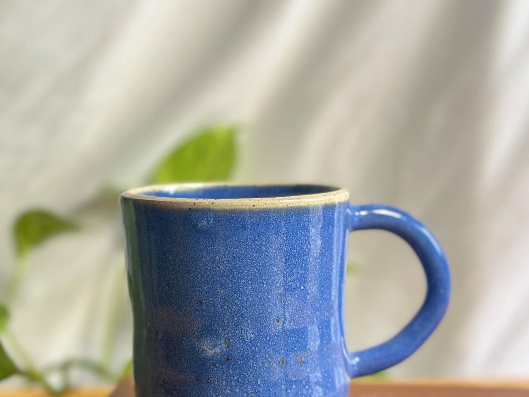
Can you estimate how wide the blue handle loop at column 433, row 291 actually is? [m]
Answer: 0.047 m
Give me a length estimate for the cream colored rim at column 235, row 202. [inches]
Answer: 3.2 in
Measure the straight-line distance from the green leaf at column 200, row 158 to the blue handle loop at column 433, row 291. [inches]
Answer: 7.7 in
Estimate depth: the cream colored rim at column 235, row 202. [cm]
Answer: 39.0 cm
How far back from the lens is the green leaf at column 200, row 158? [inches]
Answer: 23.4 in
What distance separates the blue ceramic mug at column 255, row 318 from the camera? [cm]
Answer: 39.7 cm
